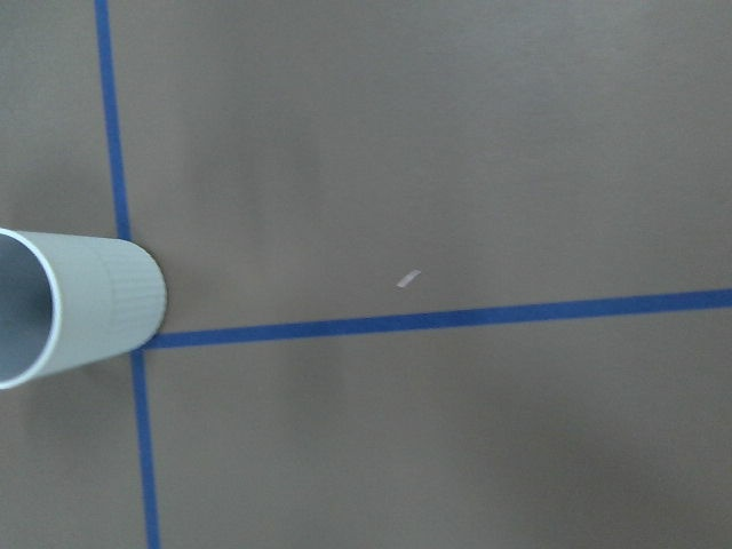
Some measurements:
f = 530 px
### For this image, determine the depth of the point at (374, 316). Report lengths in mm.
325

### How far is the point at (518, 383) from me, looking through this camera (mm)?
309

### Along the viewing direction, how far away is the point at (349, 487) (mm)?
331

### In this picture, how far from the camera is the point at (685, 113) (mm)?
286

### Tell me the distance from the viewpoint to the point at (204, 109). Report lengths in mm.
343

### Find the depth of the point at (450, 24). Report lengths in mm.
310

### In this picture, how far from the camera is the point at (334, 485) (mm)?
333

